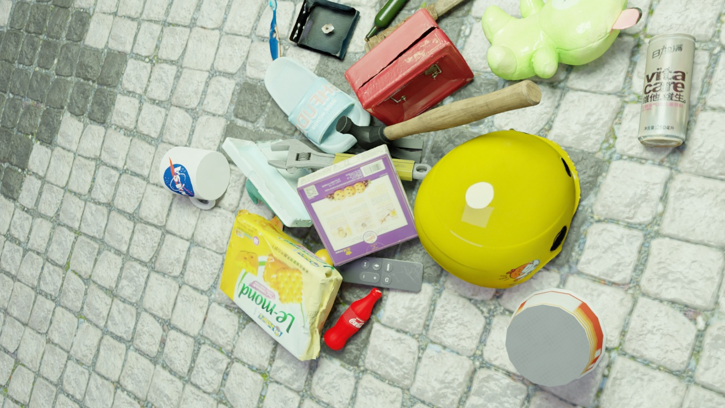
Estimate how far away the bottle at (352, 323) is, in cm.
82.8
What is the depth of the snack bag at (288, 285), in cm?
85.6
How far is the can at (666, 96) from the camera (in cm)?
66.2
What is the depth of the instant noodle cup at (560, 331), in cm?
65.8
